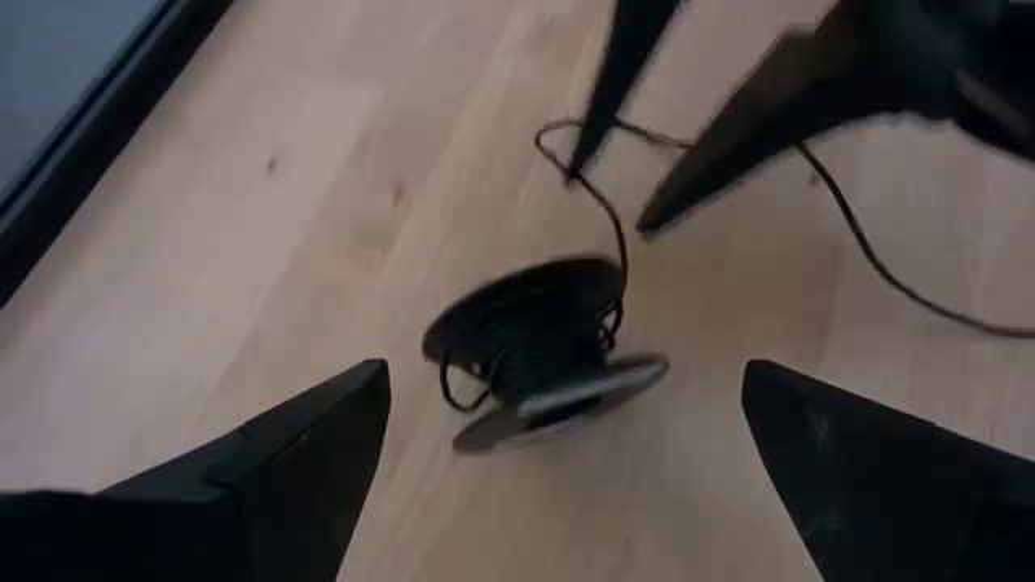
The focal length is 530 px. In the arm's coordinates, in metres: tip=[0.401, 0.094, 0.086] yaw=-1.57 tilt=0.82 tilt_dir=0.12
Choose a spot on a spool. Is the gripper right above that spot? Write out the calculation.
Spool: at (542, 343)
Where the gripper would land: (580, 458)
Offset right in the picture ≈ -0.009 m
Offset up in the picture ≈ 0.025 m
Picture right, in the arm's axes = (cos(yaw), sin(yaw)) = (cos(-1.57), sin(-1.57)) = (0.001, -1.000)
Picture up, in the arm's axes = (-sin(yaw), cos(yaw)) = (1.000, 0.001)
Move = offset right × picture right + offset up × picture up = -0.009 × (0.001, -1.000) + 0.025 × (1.000, 0.001) = (0.025, 0.009) m
Goal = tip + move = (0.401, 0.094) + (0.025, 0.009) = (0.426, 0.103) m
Distance to move = √(0.025² + 0.009²) = 0.027 m
Lined up (within 0.02 m)? 0.027 ≥ 0.02, so no
